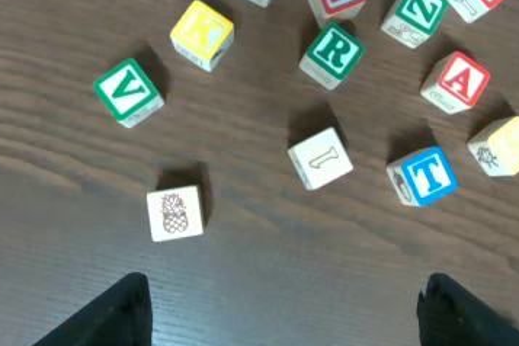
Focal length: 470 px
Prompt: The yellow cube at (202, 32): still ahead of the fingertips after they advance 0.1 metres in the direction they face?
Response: yep

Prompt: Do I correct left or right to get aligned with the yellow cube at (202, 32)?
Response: left

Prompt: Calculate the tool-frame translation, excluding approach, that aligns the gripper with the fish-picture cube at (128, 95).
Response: left: 0.094 metres, then down: 0.034 metres

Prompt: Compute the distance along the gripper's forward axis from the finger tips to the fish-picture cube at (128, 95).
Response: approximately 0.200 metres

